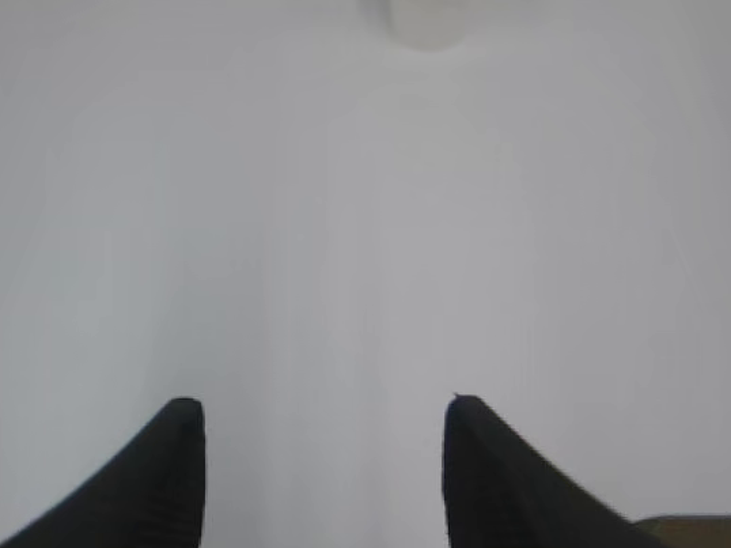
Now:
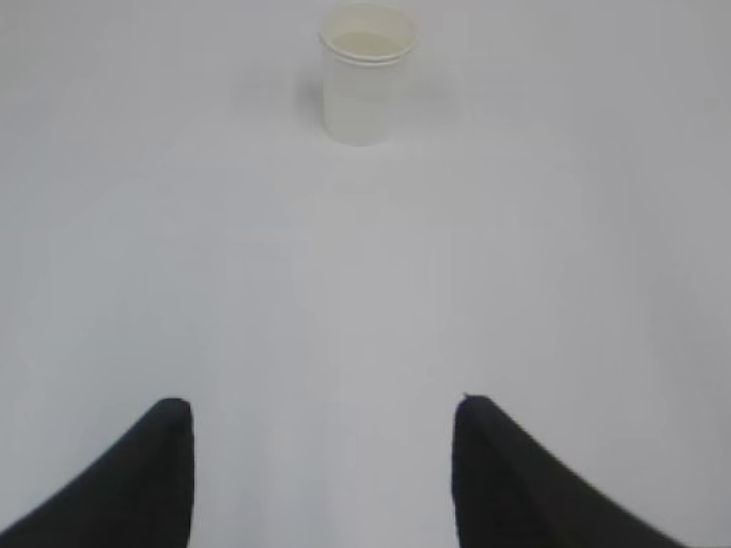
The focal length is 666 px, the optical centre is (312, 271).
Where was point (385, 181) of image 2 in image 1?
[461, 101]
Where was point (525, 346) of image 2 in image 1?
[617, 298]
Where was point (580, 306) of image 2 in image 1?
[684, 249]
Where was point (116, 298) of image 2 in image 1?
[177, 253]
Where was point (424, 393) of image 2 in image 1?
[503, 355]
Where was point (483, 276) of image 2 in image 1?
[571, 216]
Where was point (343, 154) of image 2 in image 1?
[413, 69]
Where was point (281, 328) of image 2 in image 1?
[349, 283]
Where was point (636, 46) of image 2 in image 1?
out of view
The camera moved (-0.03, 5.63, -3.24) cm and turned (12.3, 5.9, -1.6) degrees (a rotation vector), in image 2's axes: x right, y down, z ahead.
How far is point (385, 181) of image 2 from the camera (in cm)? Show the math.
Same point in image 1: (461, 101)
Lens distortion: small
With the camera's turn undone = (461, 101) rotated by (-12.3, -5.9, 1.6) degrees = (389, 252)
Disparity in y = 252 - 181 = 71 px
Pixels from centre = 252 - 271 = -19 px
Depth = (focal length · move down - pixels from centre · move ahead) / disparity = (666 · 5.63 - (-19) · (-3.24)) / 71 = (3749.58 - 61.56) / 71 = 3688.02 / 71 = 51.9 cm
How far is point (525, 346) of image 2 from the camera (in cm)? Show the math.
Same point in image 1: (617, 298)
Lens distortion: small
With the camera's turn undone = (617, 298) rotated by (-12.3, -5.9, 1.6) degrees = (543, 448)
Disparity in y = 448 - 346 = 102 px
Pixels from centre = 448 - 271 = 177 px
Depth = (focal length · move down - pixels from centre · move ahead) / disparity = (666 · 5.63 - 177 · (-3.24)) / 102 = (3749.58 - (-573.48)) / 102 = 4323.06 / 102 = 42.4 cm
